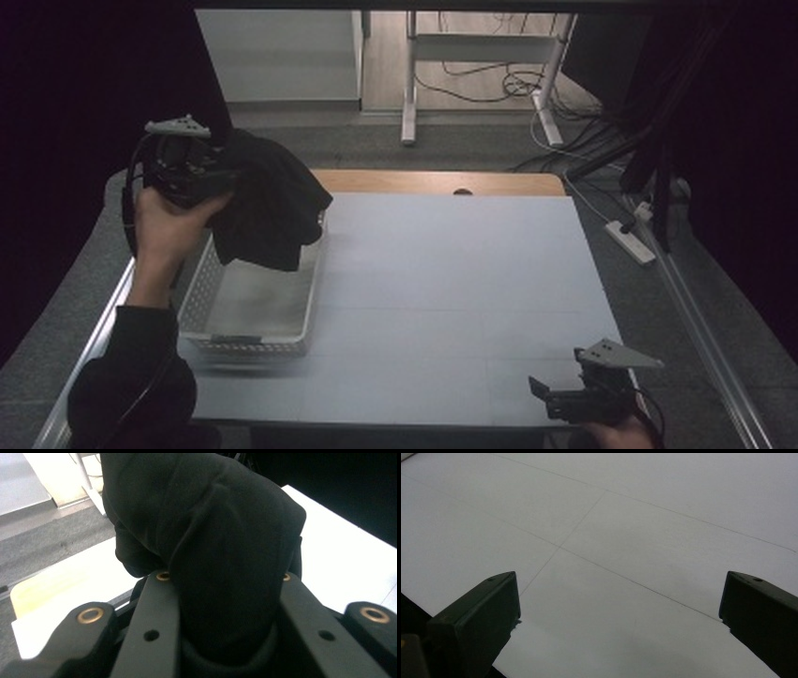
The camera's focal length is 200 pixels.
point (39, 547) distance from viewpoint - 1.277 m
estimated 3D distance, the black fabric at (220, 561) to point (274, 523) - 0.022 m
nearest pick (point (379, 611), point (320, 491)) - point (379, 611)
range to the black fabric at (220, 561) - 0.066 m
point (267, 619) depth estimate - 0.067 m
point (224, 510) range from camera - 0.066 m
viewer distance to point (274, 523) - 0.068 m
